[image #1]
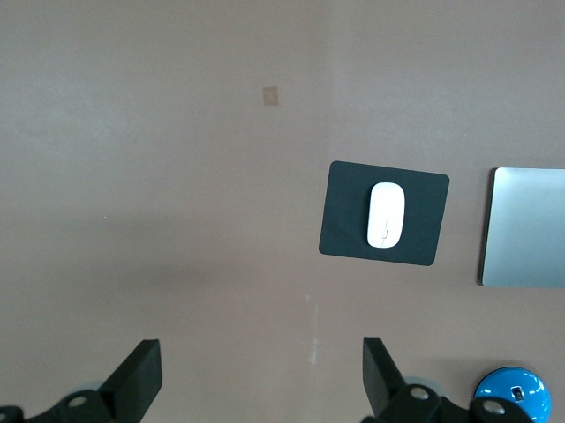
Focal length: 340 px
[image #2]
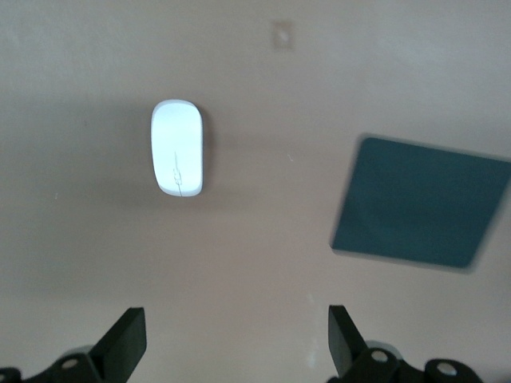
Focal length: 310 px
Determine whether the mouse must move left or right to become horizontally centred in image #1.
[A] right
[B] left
[B]

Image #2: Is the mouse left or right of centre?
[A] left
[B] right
[A]

